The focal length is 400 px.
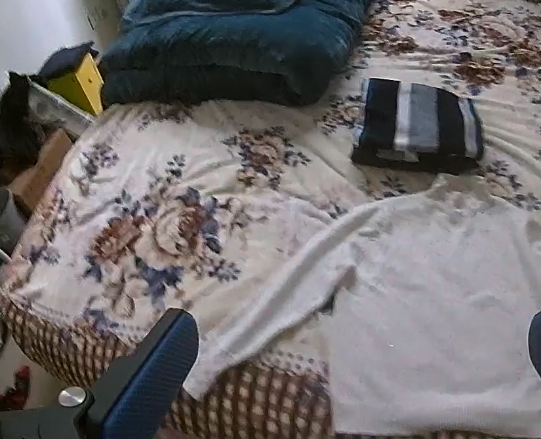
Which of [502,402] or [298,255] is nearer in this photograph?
[502,402]

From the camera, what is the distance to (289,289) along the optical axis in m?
0.821

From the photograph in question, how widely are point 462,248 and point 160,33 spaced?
1035 mm

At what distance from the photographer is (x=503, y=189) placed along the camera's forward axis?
844 millimetres

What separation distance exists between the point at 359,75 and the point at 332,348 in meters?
0.791

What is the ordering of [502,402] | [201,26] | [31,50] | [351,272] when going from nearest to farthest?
[502,402], [351,272], [201,26], [31,50]

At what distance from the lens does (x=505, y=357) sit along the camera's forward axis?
2.162 ft

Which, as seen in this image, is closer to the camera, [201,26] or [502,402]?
[502,402]

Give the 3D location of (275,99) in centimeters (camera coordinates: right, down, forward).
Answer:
(0.7, -32.9, 109.9)

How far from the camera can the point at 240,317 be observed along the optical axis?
2.649 ft

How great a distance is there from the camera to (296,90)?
103.8 centimetres

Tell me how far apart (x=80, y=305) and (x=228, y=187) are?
0.472 meters

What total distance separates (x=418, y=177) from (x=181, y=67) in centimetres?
74.5

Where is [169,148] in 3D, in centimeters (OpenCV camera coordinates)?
(-28.4, -18.9, 109.8)

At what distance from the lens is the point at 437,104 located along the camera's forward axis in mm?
934

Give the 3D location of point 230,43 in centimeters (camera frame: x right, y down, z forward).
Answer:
(-12.4, -46.2, 102.2)

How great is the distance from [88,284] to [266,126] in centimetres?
61.9

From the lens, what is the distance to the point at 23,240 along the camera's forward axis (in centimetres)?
107.3

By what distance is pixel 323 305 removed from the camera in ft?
2.602

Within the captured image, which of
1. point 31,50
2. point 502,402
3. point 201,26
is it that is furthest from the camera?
point 31,50

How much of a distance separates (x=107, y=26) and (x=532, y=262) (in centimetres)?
247.4

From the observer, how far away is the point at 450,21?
123.0 centimetres

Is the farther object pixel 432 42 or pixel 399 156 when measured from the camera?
pixel 432 42
